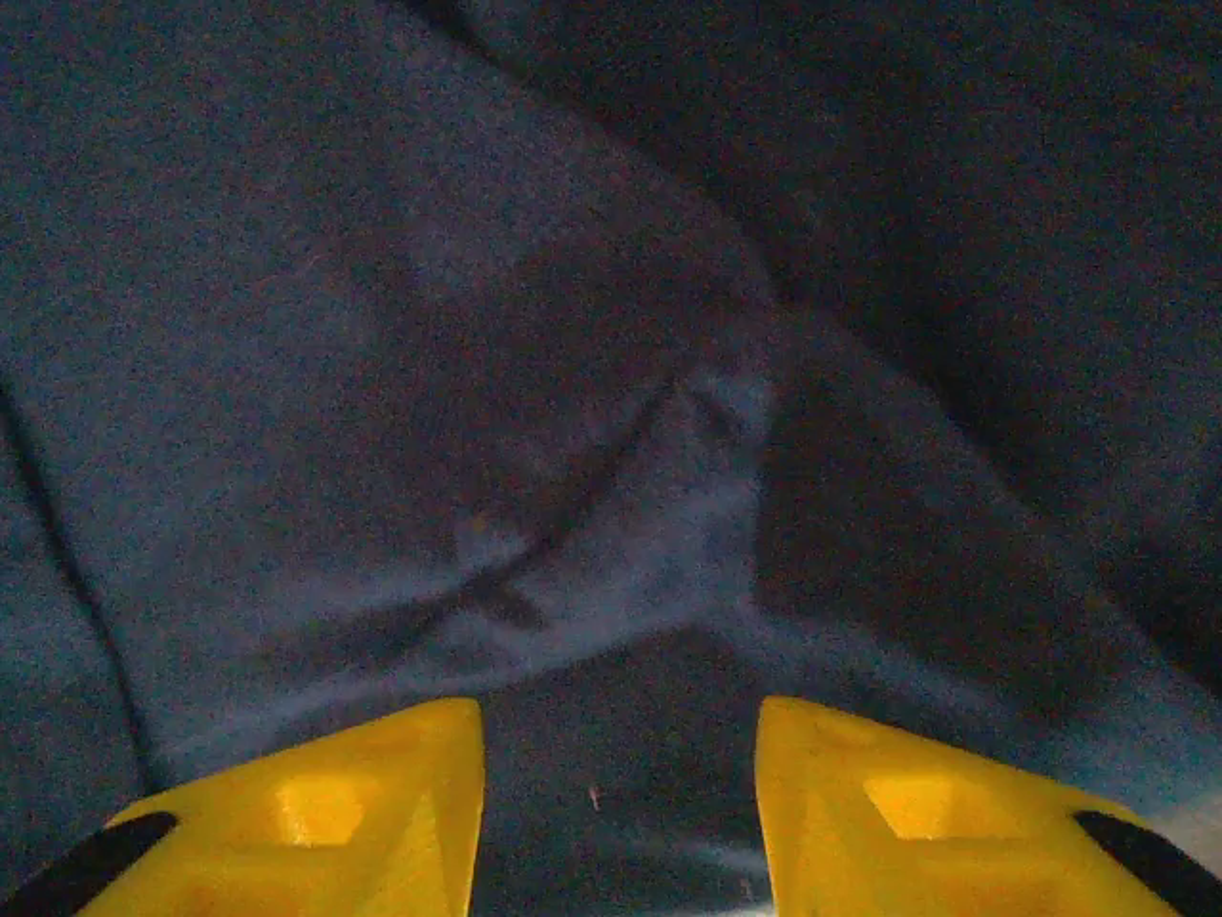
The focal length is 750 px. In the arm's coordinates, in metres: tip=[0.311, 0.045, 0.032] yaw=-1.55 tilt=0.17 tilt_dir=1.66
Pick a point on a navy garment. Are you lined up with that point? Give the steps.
Navy garment: at (608, 383)
Going straight down, the gripper lands at: (643, 633)
Error right in the image ~ -0.005 m
Error up in the image ~ 0.040 m
Image right, in the arm's axes = (cos(yaw), sin(yaw)) = (cos(-1.55), sin(-1.55)) = (0.021, -1.000)
Image up, in the arm's axes = (-sin(yaw), cos(yaw)) = (1.000, 0.021)
Move = error right * image right + error up * image up = -0.005 * (0.021, -1.000) + 0.040 * (1.000, 0.021) = (0.040, 0.006) m
New position = tip + move = (0.311, 0.045) + (0.040, 0.006) = (0.351, 0.051) m
Length of the move = sqrt(0.040**2 + 0.006**2) = 0.040 m
Lined up (within 0.02 m)? 0.040 >= 0.02, so no
